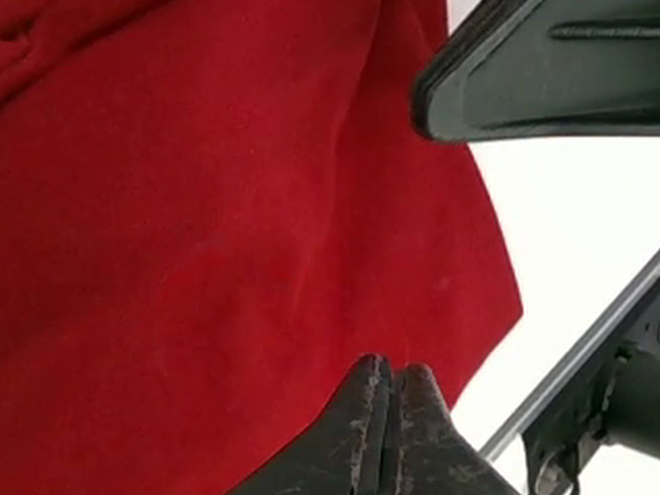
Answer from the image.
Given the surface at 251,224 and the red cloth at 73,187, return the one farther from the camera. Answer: The surface at 251,224
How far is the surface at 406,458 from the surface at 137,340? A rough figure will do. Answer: 12 cm
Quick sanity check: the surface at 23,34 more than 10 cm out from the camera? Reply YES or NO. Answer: YES
